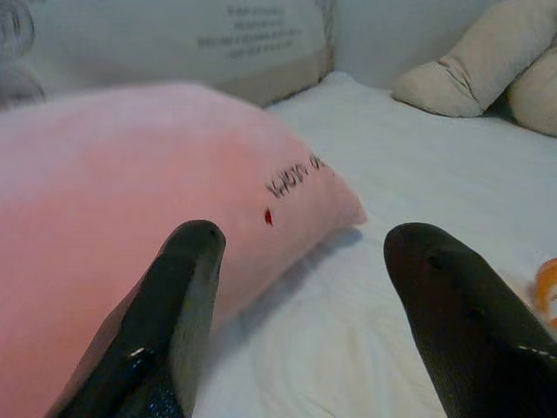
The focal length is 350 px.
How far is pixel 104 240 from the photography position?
0.178 m

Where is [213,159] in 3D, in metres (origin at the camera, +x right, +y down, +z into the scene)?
(-0.043, -0.032, 0.243)

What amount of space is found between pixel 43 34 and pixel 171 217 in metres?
0.255

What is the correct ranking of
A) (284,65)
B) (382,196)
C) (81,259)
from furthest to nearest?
(284,65) → (382,196) → (81,259)

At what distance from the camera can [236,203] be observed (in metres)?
0.227

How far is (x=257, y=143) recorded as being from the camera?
0.273m

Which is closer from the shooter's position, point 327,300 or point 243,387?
point 243,387

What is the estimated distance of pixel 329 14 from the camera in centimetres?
97.7

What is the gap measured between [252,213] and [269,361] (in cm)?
10.2

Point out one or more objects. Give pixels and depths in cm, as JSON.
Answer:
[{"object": "pink pillow", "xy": [130, 175], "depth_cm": 21.1}]

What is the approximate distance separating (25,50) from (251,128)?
214 millimetres

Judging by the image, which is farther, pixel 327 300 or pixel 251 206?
pixel 327 300

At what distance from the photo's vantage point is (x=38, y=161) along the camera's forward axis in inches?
7.76

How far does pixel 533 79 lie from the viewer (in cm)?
81.2

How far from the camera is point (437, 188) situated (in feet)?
1.661

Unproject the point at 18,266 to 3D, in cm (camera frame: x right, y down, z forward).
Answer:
(-11.2, 2.6, 15.5)

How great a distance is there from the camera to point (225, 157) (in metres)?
0.248

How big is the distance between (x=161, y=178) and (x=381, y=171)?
0.395m
